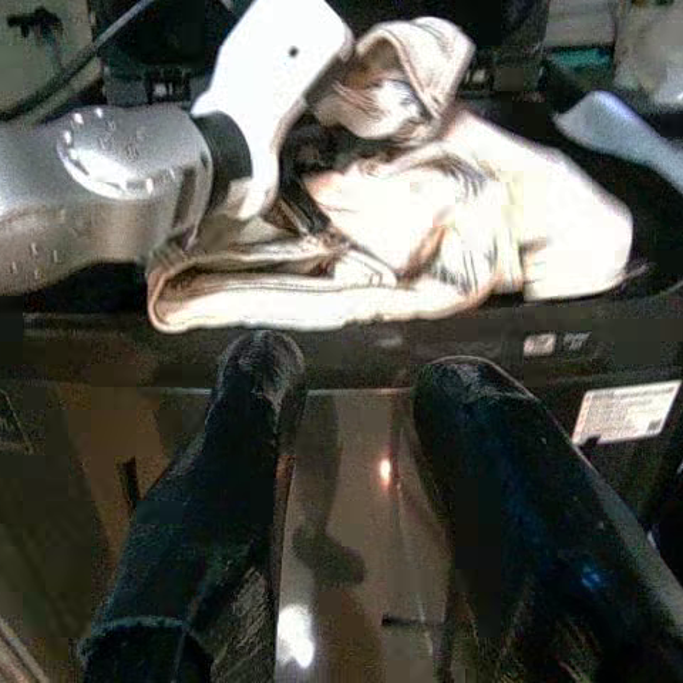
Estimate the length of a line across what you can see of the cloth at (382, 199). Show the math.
Real size ≈ 14.5 cm
Opposite edges: (366, 35), (395, 319)
Size in the image = √((395 - 366)² + (319 - 35)²) = 285 px
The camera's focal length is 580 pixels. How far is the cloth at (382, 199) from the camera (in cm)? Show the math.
Depth = focal length × real size / size in the image = 580 × 14.5 / 285 = 29.5 cm
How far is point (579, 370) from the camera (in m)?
0.33
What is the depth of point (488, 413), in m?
0.08
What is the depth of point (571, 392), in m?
0.34
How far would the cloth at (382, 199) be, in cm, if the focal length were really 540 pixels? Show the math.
Depth = focal length × real size / size in the image = 540 × 14.5 / 285 = 27.5 cm
